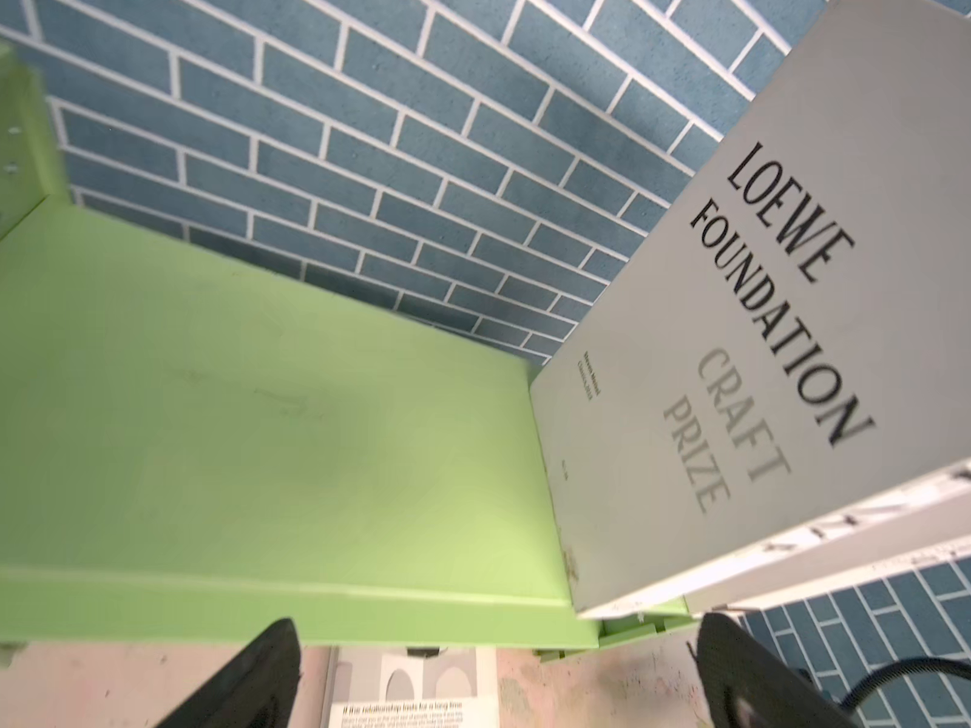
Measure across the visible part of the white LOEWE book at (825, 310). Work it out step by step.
Actual span ≈ 18.3 cm
Endpoints: (761, 93), (888, 520)
Apparent span = √((888 - 761)² + (520 - 93)²) = 445 px
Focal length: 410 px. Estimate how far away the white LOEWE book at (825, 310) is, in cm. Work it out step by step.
Depth = focal length × actual span / apparent span = 410 × 18.3 / 445 = 16.9 cm
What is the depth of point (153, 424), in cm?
20.7
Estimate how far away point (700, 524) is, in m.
0.195
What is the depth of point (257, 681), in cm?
7.6
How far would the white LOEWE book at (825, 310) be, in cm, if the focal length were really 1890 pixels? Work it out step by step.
Depth = focal length × actual span / apparent span = 1890 × 18.3 / 445 = 77.7 cm
